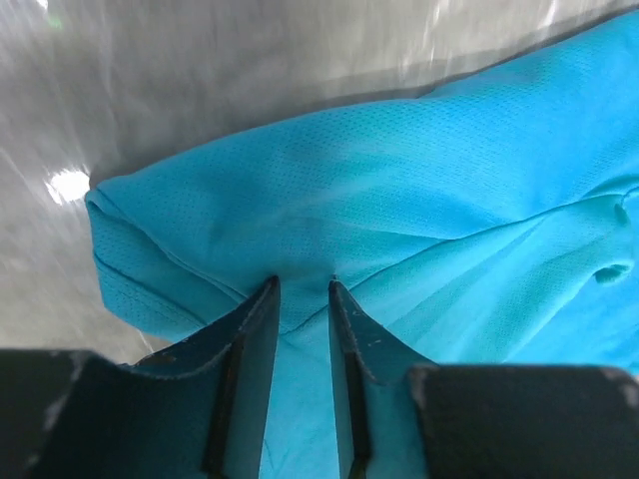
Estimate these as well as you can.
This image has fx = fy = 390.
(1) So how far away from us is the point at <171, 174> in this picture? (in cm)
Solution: 11.1 centimetres
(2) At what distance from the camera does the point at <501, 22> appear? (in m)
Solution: 0.129 metres
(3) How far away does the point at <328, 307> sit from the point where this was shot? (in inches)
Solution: 5.6 inches
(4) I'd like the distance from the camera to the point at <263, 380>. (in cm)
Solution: 11.3 centimetres
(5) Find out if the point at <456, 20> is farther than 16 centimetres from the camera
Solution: No
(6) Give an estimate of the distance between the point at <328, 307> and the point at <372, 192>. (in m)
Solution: 0.044 metres
